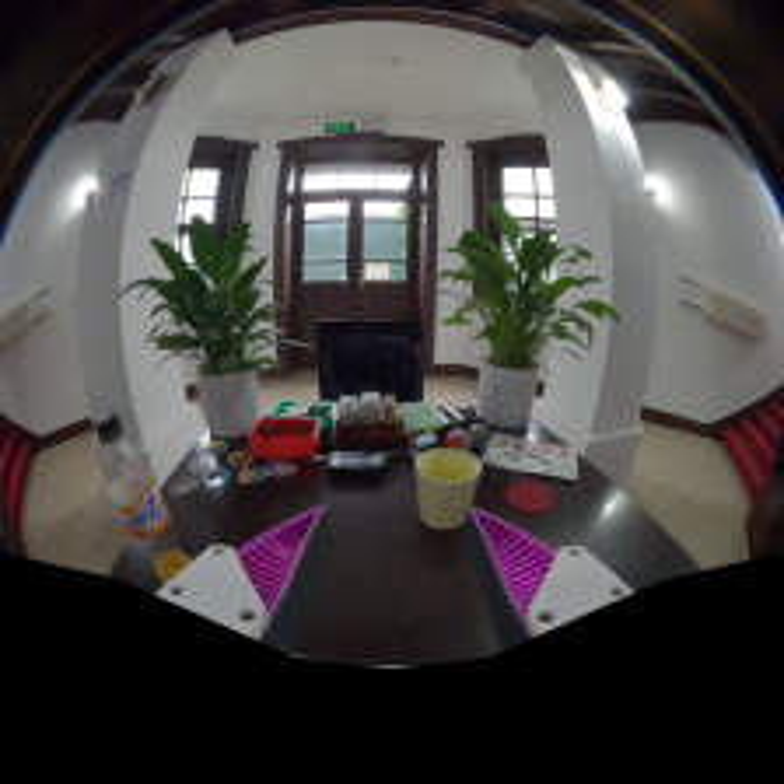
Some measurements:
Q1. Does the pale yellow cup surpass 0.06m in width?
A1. yep

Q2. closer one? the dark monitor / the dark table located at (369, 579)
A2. the dark table

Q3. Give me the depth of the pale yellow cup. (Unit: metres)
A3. 0.380m

